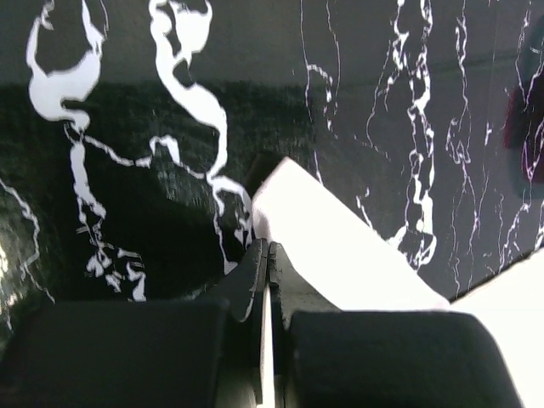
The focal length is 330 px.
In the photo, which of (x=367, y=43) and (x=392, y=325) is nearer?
(x=392, y=325)

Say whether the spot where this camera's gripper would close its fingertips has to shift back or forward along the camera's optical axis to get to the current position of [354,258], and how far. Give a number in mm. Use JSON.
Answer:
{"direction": "forward", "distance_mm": 33}

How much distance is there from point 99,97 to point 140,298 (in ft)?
0.247

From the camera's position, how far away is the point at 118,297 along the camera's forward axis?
125 millimetres

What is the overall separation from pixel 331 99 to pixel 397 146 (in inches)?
2.20

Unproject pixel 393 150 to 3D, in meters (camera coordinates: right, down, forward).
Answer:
(0.069, -0.033, 0.189)

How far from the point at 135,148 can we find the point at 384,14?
0.140 metres

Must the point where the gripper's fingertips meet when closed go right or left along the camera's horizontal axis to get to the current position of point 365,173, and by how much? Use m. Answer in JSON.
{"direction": "right", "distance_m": 0.053}

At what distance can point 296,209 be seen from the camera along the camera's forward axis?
156 mm

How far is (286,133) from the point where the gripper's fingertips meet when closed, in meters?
0.053

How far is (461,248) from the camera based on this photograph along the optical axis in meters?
0.250

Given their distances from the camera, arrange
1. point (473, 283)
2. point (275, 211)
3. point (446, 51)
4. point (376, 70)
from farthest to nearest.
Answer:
point (473, 283) > point (446, 51) > point (376, 70) > point (275, 211)

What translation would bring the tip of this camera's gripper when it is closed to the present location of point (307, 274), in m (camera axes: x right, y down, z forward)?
(0.019, 0.015, 0.017)

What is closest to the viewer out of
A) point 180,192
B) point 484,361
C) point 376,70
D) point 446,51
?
point 484,361

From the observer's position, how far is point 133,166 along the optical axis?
0.391ft

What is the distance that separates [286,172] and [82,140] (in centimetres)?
8.2

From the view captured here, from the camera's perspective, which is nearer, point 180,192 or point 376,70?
point 180,192

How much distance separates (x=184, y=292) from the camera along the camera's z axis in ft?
0.455

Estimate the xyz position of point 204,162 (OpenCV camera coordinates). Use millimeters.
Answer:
(-28, -18, 133)

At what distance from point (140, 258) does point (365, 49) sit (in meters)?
0.144

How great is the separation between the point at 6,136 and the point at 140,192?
0.139ft

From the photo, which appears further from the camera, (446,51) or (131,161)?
(446,51)

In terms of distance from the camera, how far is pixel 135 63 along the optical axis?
113 mm

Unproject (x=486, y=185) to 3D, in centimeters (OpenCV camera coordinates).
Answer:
(16.4, -1.6, 25.2)

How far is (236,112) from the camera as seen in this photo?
13.6cm

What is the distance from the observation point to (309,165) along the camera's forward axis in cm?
16.0

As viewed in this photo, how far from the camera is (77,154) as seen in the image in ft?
0.358
